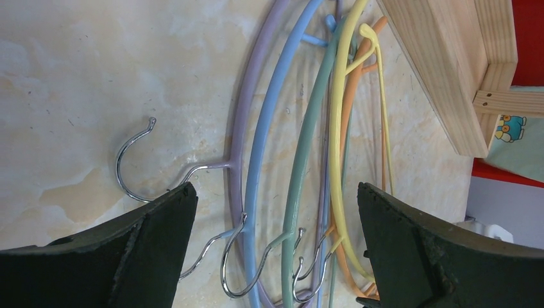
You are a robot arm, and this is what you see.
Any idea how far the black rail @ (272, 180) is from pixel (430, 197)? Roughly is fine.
I'd need a view that shows the black rail, and this one doesn't.
How far does pixel (83, 56) lie from the point of view of this shot? Roughly is fine.
15 cm
which of pixel (396, 165) and the hooks @ (292, 192) does the camera see from farther away
pixel (396, 165)
